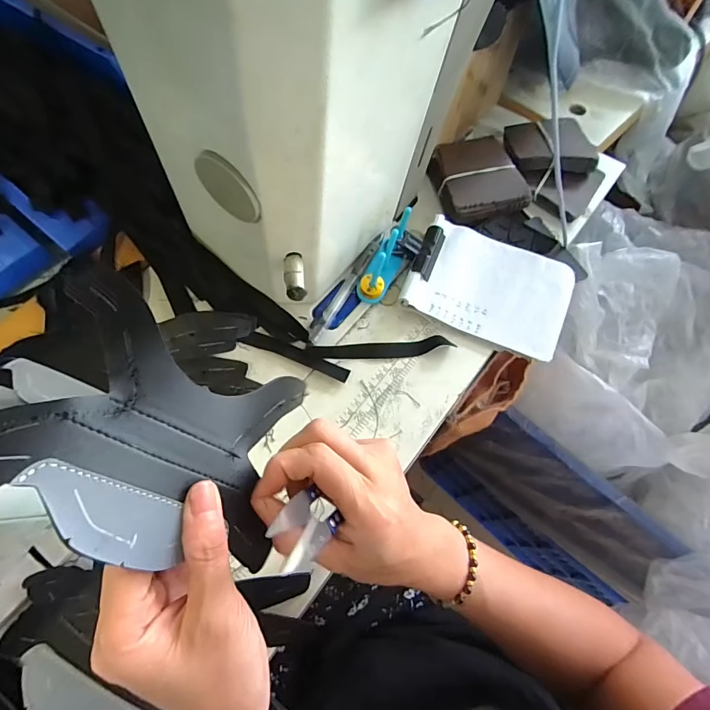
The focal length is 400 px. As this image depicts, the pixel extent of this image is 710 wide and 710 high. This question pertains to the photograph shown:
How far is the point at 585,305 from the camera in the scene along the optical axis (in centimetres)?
47.9

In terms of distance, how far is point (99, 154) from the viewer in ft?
1.21

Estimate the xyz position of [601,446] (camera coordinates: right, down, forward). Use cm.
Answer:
(30.4, 11.3, 49.8)

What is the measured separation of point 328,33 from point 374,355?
247 millimetres

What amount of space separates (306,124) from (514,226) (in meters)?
0.29

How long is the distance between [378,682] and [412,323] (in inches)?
12.88

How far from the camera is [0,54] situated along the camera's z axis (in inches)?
14.73

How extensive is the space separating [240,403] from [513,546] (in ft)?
3.47

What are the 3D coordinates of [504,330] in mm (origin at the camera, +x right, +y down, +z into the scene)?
(136, -23, 368)

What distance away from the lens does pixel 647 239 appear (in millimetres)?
599

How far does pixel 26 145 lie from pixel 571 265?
1.677ft

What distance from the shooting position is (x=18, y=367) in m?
0.30

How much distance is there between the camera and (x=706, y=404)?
500 mm

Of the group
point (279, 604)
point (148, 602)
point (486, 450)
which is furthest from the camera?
point (486, 450)

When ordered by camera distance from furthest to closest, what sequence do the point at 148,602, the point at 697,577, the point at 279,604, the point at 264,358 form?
the point at 697,577, the point at 264,358, the point at 279,604, the point at 148,602

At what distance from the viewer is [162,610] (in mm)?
174

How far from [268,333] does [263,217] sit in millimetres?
128

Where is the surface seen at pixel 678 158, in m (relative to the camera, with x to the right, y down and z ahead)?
(0.558, -0.340, 0.697)

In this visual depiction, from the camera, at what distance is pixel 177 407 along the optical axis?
18.9 cm

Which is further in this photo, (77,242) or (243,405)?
(77,242)

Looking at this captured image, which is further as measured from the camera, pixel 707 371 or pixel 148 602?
pixel 707 371

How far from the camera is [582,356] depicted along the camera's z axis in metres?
0.50
